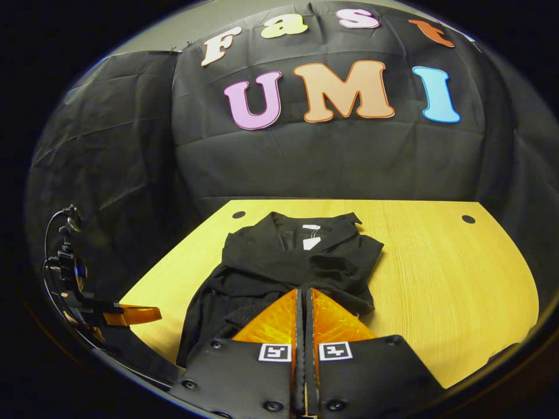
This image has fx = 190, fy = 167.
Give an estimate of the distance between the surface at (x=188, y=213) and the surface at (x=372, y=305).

1.182 meters

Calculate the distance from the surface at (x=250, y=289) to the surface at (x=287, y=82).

0.838 meters

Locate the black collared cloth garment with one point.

(x=285, y=268)

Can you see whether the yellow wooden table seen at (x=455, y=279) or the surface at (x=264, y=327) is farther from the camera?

The yellow wooden table seen at (x=455, y=279)

